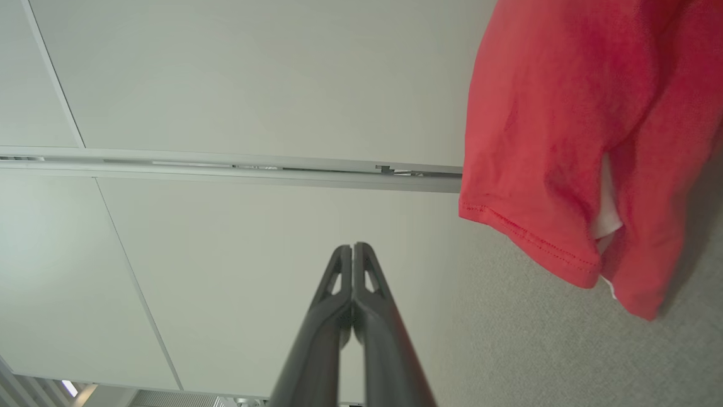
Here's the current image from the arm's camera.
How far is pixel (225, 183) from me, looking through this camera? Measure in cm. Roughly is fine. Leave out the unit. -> 51
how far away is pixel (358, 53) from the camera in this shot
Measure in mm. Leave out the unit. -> 422
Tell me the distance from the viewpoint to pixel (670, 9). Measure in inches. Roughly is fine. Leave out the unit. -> 5
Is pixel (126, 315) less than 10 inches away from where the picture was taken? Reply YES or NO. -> NO
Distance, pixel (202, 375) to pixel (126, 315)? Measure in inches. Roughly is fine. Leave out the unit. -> 9
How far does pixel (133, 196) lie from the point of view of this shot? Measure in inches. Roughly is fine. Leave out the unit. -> 21
